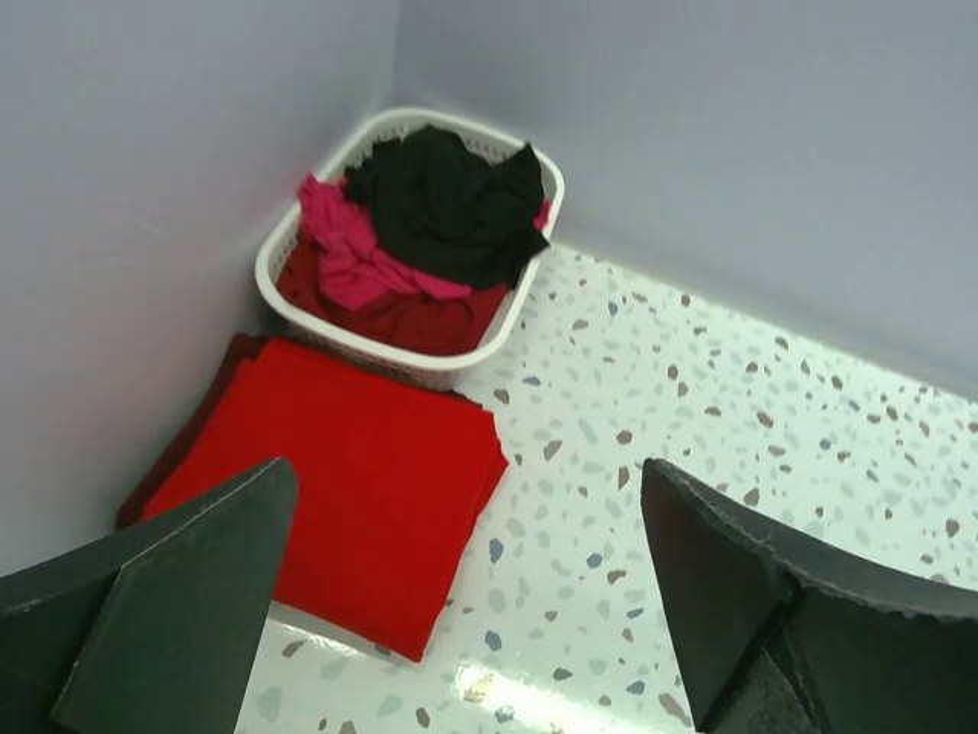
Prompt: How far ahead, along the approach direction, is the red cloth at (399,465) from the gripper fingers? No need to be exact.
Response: 19 centimeters

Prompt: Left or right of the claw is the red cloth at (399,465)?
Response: Left

